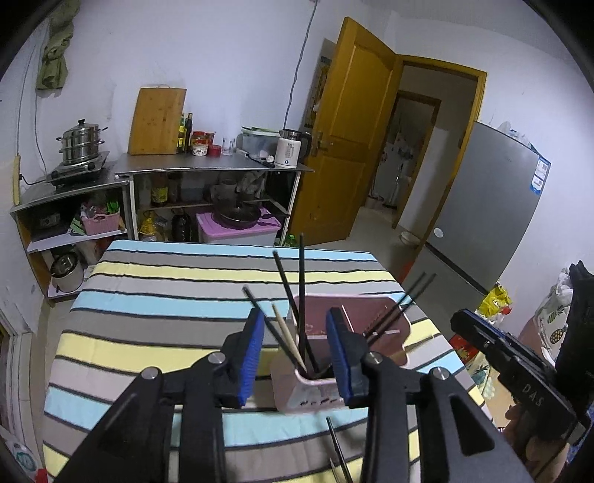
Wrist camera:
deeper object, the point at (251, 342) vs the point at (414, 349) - the point at (414, 349)
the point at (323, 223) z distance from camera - 78 inches
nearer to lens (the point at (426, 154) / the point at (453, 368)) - the point at (453, 368)
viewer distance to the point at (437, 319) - 44 inches
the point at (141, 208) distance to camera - 46 inches
